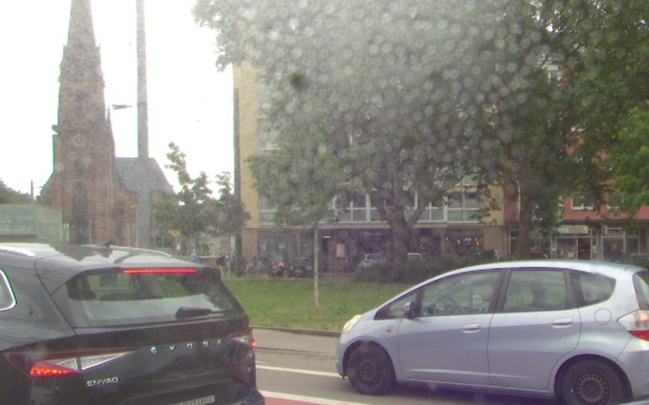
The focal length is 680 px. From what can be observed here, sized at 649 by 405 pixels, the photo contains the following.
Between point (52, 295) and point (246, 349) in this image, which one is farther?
point (246, 349)

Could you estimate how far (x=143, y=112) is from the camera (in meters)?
23.7

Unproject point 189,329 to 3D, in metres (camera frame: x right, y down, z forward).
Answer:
(-0.77, 0.70, 3.94)

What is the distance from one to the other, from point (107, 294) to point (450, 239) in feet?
174

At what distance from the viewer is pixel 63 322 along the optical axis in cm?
344

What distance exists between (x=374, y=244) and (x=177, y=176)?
2503 cm

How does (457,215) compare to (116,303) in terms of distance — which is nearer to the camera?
(116,303)

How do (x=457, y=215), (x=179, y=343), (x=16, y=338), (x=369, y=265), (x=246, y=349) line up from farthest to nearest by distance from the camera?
(x=457, y=215) → (x=369, y=265) → (x=246, y=349) → (x=179, y=343) → (x=16, y=338)

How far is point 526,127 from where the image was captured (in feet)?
85.6

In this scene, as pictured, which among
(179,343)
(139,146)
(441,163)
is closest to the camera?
(179,343)

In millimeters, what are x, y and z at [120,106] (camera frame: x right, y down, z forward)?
(-6770, -3053, 23603)

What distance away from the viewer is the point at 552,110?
24693mm

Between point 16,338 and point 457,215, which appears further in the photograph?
point 457,215

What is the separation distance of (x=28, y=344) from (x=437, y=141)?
25.4 metres

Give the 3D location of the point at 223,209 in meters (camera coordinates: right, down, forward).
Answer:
(-5.48, 0.39, 38.08)

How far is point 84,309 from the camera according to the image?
11.6 feet

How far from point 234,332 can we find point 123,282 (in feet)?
2.49

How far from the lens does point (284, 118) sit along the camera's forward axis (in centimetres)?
3892

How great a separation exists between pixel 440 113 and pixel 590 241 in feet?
109

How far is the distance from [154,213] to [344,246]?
24.3 meters

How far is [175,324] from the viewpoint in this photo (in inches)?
151

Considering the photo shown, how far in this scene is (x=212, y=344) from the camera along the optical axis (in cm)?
403

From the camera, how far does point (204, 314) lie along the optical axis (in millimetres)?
4023
